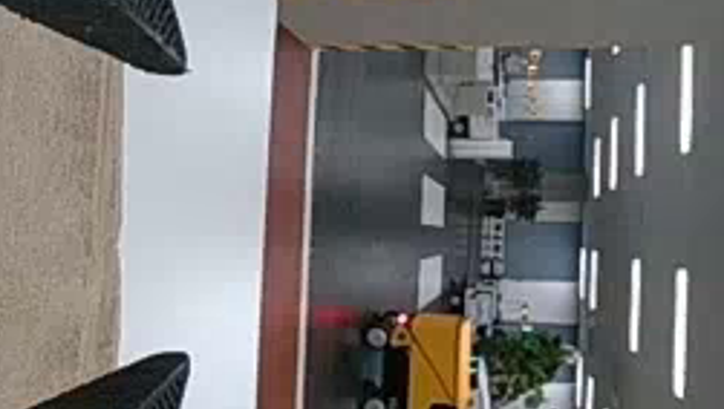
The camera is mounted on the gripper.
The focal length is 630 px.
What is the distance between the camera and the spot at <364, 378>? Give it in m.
From the lens, the spot at <364, 378> is about 4.60 meters away.
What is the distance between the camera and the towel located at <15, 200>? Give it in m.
From the lens, the towel located at <15, 200> is about 0.31 meters away.
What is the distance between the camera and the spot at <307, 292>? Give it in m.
From the lens, the spot at <307, 292> is about 3.41 meters away.
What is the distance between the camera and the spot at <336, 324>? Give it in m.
From the lens, the spot at <336, 324> is about 3.93 meters away.
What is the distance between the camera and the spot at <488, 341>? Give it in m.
From the lens, the spot at <488, 341> is about 9.08 meters away.
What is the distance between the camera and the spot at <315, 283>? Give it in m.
From the lens, the spot at <315, 283> is about 3.55 meters away.
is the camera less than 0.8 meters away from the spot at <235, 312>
yes
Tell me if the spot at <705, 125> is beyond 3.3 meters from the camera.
yes
